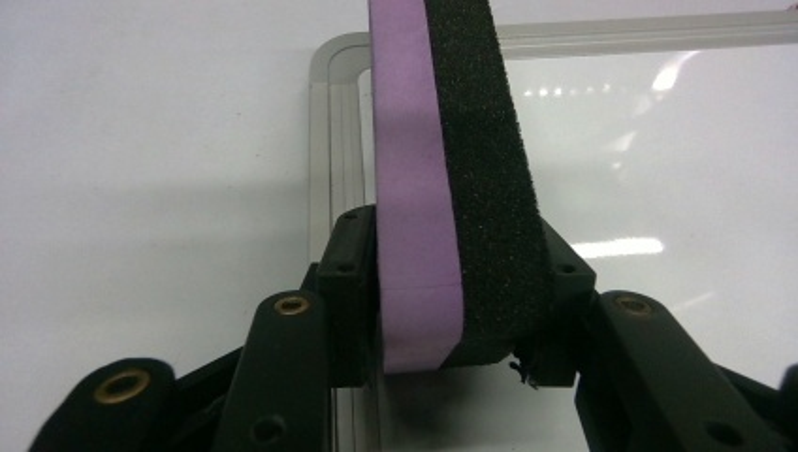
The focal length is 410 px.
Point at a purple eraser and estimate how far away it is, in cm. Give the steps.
Position in the image: (416, 245)
Endpoints: (376, 187), (447, 183)
Apparent size = sqrt((447 - 376)^2 + (187 - 183)^2) = 71 px
Real size: about 1.1 cm
Distance = focal length * real size / apparent size = 410 * 1.1 / 71 = 6.4 cm
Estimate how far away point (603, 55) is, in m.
0.157
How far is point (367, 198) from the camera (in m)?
0.129
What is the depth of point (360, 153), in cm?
13.5
